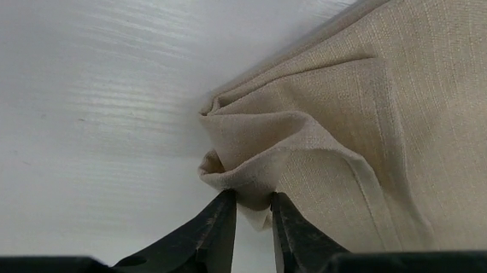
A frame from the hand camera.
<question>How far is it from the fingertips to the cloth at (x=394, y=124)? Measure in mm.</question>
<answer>78 millimeters</answer>
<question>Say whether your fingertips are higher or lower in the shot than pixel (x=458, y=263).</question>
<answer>higher</answer>
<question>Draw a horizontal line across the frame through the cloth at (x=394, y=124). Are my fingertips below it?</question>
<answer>yes</answer>
